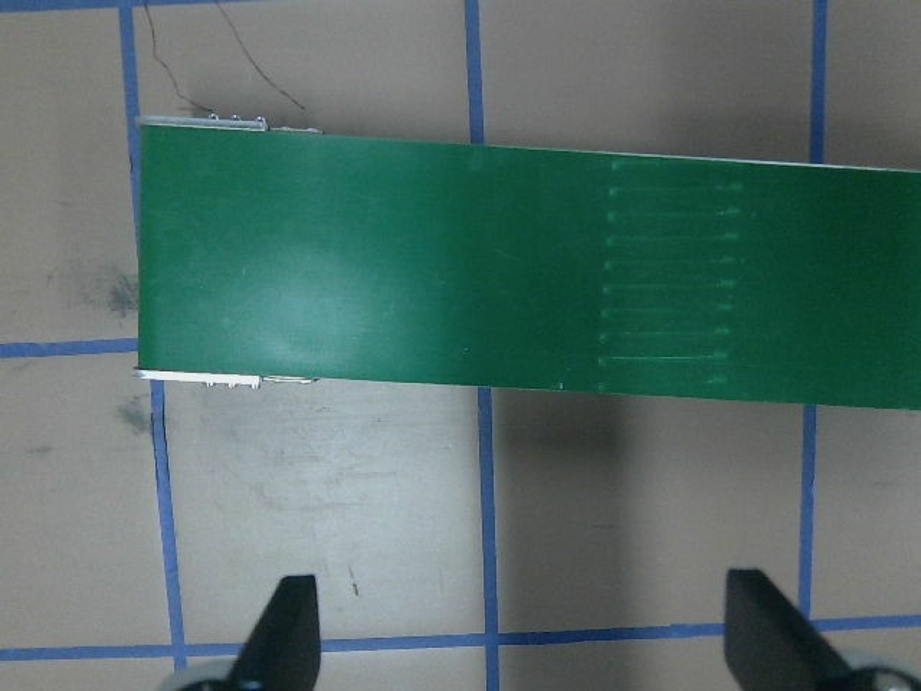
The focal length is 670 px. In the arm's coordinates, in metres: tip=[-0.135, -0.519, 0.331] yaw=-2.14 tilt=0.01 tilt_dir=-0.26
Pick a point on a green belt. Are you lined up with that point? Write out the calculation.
Green belt: pixel (432, 258)
Where the gripper would land: (482, 381)
Offset right in the image ≈ -0.032 m
Offset up in the image ≈ 0.090 m
Image right, in the arm's axes = (cos(yaw), sin(yaw)) = (cos(-2.14), sin(-2.14)) = (-0.539, -0.842)
Image up, in the arm's axes = (-sin(yaw), cos(yaw)) = (0.842, -0.539)
Move = offset right * image right + offset up * image up = -0.032 * (-0.539, -0.842) + 0.090 * (0.842, -0.539) = (0.093, -0.022) m
New position = tip + move = (-0.135, -0.519) + (0.093, -0.022) = (-0.042, -0.541) m
Length of the move = sqrt(0.093^2 + (-0.022)^2) = 0.096 m
Lined up (within 0.02 m)? 0.096 >= 0.02, so no
